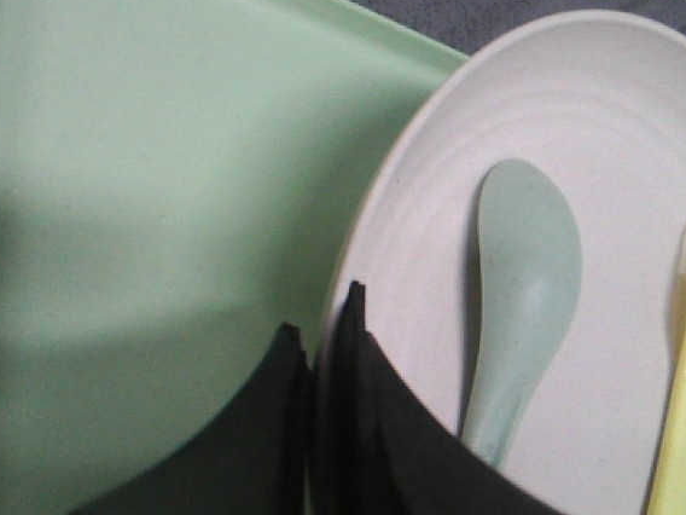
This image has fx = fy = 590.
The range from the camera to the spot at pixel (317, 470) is 4.4 inches.
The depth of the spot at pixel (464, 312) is 7.3 inches.
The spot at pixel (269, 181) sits 7.5 inches from the camera.
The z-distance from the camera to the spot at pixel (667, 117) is 8.4 inches.
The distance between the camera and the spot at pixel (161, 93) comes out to 6.8 inches.
